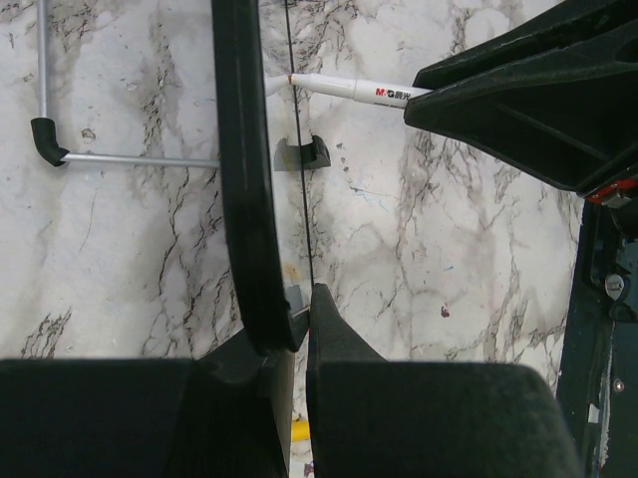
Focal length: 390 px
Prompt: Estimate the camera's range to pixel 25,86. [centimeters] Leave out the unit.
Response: 21.7

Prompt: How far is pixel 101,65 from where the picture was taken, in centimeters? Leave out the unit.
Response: 23.5

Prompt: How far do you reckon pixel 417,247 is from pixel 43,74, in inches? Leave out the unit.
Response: 10.6

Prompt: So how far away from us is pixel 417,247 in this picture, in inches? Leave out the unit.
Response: 12.2

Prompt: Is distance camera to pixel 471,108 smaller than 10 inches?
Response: Yep

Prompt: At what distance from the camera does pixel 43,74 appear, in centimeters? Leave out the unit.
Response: 22.1

